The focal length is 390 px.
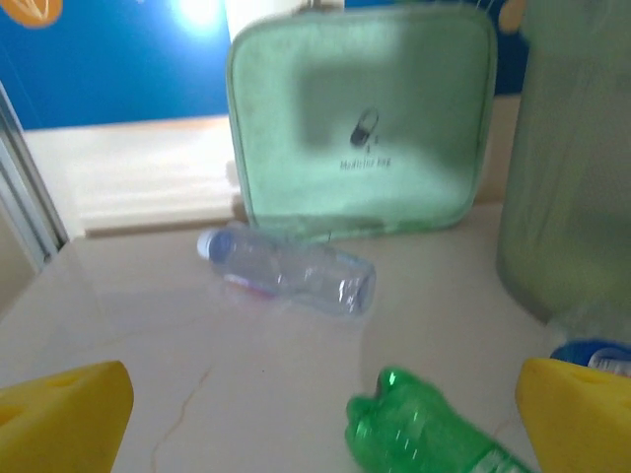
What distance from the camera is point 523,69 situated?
1.486 feet

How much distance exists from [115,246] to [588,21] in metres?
0.485

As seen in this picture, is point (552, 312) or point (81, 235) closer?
point (552, 312)

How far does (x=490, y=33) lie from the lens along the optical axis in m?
0.348

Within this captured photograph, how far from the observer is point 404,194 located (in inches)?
16.64

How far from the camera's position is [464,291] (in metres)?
0.363

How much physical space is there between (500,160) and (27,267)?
0.611 meters

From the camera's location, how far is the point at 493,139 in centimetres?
48.6

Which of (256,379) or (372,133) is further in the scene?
(372,133)

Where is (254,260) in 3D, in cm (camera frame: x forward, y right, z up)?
(36.7, -5.8, -2.3)

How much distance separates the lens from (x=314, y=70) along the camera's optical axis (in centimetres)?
34.4

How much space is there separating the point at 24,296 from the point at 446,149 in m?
0.459

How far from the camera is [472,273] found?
0.384 metres

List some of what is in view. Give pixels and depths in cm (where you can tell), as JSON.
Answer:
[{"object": "green bottle", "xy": [424, 434], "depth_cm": 19.1}, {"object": "clear bottle", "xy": [291, 274]}]

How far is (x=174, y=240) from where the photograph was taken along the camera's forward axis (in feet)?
1.534

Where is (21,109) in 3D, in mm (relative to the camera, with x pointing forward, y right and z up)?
(430, -331, 141)

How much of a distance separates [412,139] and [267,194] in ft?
0.517
